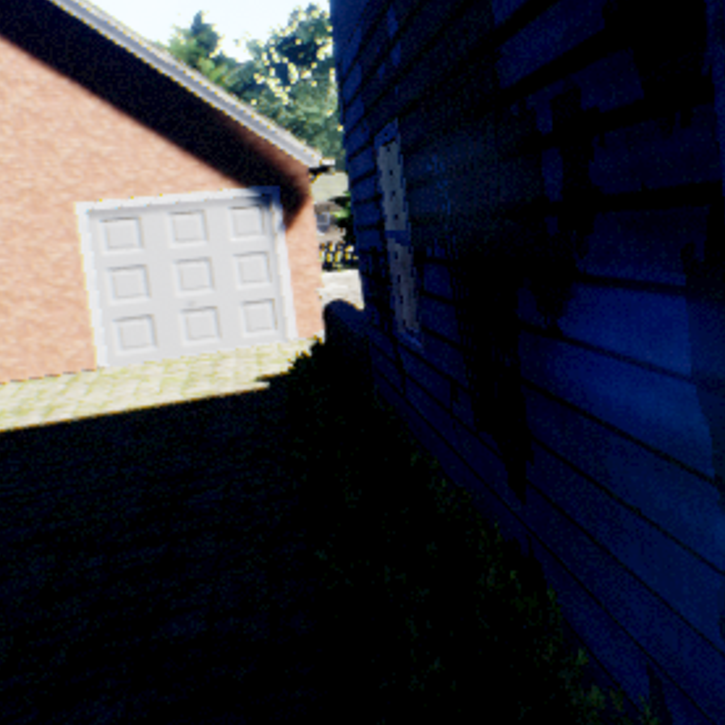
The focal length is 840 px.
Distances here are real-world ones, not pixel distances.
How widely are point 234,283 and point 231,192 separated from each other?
1.74 metres

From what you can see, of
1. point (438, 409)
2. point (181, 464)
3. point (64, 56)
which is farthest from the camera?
point (64, 56)

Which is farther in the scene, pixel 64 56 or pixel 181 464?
pixel 64 56

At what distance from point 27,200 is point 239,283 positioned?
12.5ft

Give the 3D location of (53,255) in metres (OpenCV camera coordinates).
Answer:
(-5.30, -2.02, 16.36)

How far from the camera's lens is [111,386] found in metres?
15.4

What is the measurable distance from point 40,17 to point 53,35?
366 millimetres

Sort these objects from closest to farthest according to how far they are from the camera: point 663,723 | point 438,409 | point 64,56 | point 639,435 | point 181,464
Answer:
point 639,435 → point 663,723 → point 438,409 → point 181,464 → point 64,56

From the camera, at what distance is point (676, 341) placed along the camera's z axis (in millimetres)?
2037

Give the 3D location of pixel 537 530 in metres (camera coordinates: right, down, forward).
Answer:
(0.76, 0.71, 3.61)

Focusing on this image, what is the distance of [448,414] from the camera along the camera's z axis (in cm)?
518

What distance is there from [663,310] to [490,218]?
154cm

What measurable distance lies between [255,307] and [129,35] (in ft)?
17.5

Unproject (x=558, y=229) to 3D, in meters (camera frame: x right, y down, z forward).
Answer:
(0.67, -0.46, 2.76)

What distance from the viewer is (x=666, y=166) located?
76.0 inches

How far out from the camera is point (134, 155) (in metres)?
16.2

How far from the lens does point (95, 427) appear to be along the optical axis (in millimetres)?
12965

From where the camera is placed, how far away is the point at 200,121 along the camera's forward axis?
53.4 ft

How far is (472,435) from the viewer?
4.61 meters

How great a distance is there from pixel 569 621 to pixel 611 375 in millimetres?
1291

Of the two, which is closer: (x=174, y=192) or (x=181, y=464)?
(x=181, y=464)

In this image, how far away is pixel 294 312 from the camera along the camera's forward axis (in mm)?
16983

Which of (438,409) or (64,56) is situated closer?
(438,409)
